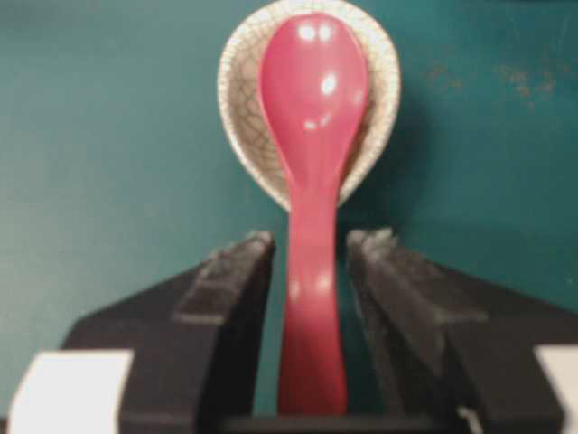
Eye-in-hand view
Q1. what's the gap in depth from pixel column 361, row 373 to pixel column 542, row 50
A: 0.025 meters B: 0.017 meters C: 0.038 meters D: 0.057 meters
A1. D

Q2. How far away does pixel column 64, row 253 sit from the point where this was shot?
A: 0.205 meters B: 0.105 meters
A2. A

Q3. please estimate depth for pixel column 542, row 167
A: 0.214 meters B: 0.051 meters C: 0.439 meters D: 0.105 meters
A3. A

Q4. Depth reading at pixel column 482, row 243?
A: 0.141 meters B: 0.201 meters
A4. B

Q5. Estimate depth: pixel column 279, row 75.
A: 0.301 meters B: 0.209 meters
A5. B

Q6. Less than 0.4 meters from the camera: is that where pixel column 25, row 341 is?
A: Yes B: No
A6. A

